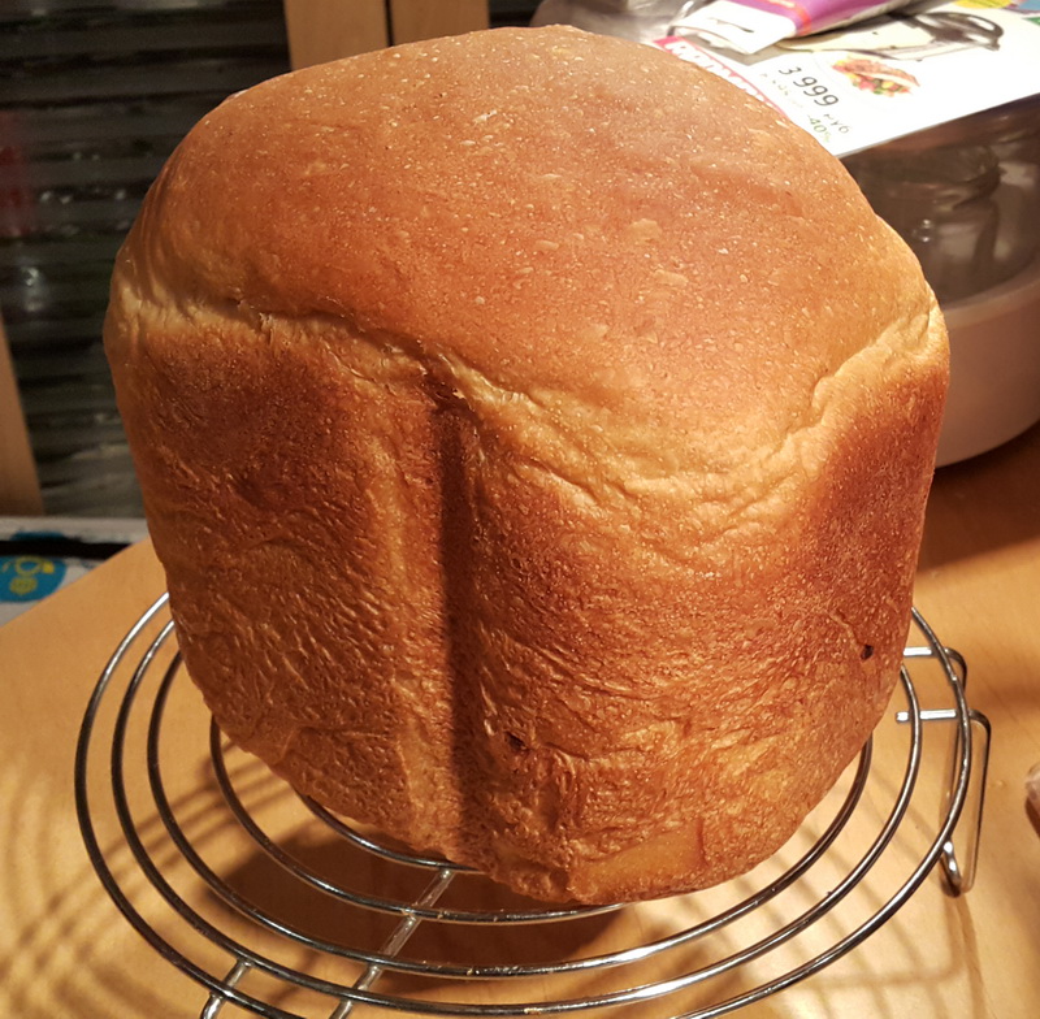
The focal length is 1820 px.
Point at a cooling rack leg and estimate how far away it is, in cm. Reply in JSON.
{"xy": [971, 811], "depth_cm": 48.0}
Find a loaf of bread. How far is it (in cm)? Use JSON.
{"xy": [534, 450], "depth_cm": 34.8}
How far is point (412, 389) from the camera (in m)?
0.356
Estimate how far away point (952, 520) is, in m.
0.587
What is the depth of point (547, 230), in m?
0.352
